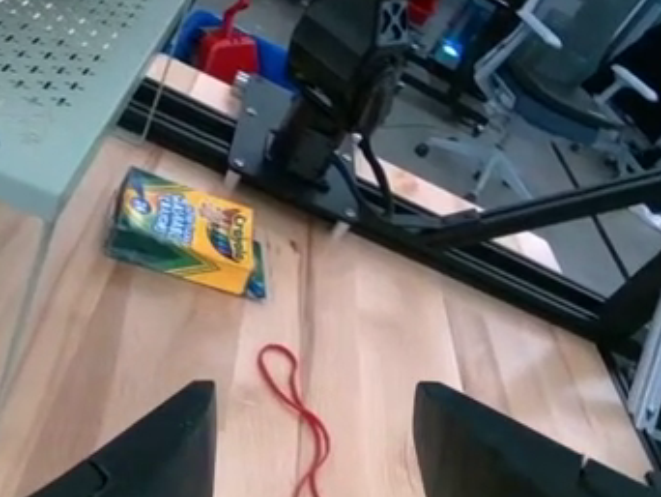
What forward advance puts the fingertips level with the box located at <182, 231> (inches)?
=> 12.9
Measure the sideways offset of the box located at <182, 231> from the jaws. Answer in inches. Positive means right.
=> -2.6
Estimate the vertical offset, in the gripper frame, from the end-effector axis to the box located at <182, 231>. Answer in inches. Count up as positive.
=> -1.7
